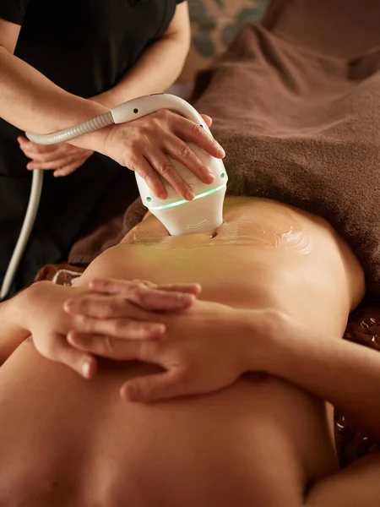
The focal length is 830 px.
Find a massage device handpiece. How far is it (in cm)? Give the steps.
Location: (172, 204)
Opposite edges: (103, 114), (221, 217)
Size in pixels = √((221 − 103)² + (217 − 114)²) = 157 px
True size ≈ 18.0 cm
Distance from the camera = focal length × true size ÷ size in pixels = 830 × 18.0 ÷ 157 = 95.2 cm
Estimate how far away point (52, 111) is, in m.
1.008
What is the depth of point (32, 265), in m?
1.298
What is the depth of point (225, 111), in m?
1.267
